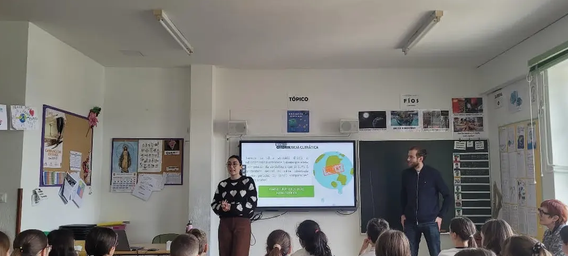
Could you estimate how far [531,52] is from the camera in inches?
179

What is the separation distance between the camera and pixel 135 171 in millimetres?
5796

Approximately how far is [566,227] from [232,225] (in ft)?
9.32

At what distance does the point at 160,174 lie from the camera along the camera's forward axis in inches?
228

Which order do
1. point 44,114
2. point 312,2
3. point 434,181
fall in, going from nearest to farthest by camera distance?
point 312,2 → point 44,114 → point 434,181

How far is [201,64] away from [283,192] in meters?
1.89

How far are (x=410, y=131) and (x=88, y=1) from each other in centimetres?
394

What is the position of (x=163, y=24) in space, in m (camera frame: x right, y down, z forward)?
(-1.05, -0.91, 4.04)

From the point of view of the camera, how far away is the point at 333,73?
5942mm

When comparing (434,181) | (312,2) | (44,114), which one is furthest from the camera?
(434,181)

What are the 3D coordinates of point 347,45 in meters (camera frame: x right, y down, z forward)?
(0.68, -0.88, 4.86)

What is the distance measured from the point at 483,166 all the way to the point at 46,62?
5.08 m

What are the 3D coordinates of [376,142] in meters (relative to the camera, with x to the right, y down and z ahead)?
(1.17, 0.18, 5.77)

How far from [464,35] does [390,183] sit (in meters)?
2.07

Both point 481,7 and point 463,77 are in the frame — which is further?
point 463,77

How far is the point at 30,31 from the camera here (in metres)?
4.25

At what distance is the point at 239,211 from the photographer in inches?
176

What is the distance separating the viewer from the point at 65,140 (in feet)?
16.0

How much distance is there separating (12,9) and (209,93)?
91.8 inches

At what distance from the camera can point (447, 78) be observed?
588 centimetres

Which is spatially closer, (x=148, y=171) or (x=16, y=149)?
(x=16, y=149)

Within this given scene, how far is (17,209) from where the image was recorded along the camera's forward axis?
4.06 metres

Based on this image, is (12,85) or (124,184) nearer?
(12,85)
